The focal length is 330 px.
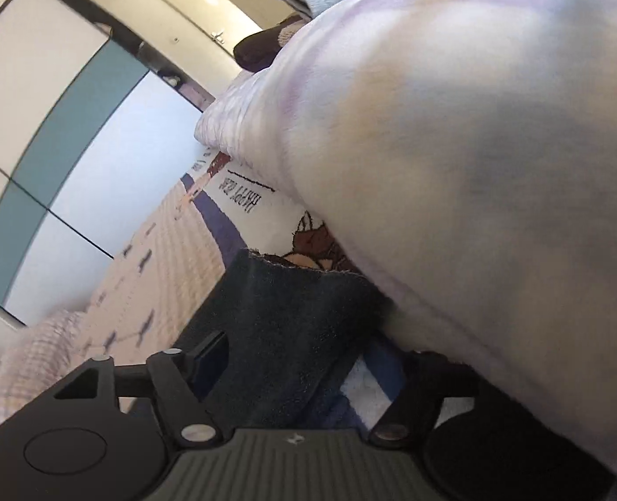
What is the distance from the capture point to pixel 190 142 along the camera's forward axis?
1494mm

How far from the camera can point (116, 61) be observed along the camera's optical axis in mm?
1206

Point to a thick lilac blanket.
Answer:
[476,157]

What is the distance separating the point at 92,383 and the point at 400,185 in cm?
9.0

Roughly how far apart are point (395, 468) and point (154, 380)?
61 millimetres

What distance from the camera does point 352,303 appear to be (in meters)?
0.132

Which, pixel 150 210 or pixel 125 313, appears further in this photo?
pixel 150 210

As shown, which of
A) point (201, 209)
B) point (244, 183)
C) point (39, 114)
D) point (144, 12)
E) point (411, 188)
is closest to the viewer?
point (411, 188)

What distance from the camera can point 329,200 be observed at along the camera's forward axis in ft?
0.241

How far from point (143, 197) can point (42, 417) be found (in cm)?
165.4

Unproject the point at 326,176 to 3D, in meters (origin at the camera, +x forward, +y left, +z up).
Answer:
(0.071, -0.004, 0.016)

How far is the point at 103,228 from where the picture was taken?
1445mm

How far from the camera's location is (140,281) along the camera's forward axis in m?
0.623

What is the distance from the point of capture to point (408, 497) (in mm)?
39

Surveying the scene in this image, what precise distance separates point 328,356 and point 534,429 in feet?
0.302

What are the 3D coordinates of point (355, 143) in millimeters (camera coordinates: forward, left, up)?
(61, -9, 21)

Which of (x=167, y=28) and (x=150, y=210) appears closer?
(x=150, y=210)

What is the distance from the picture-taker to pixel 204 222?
501 millimetres
